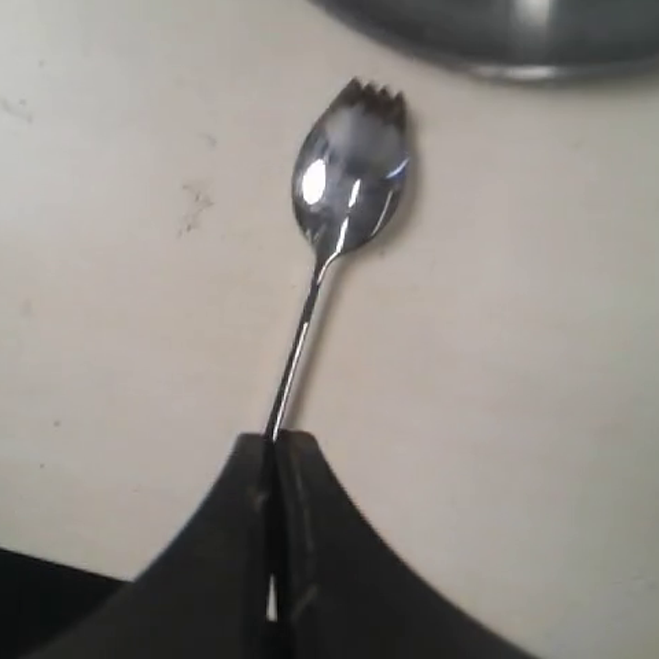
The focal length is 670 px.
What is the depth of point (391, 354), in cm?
25.8
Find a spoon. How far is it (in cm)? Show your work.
Location: (350, 165)
Edge pixels: (266, 425), (379, 87)
Span in pixels = √((379 - 266)² + (425 - 87)²) = 356 px
Actual span ≈ 13.5 cm
Depth = focal length · actual span / span in pixels = 670 · 13.5 / 356 = 25.4 cm
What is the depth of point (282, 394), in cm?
26.6
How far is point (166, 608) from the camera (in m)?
0.067
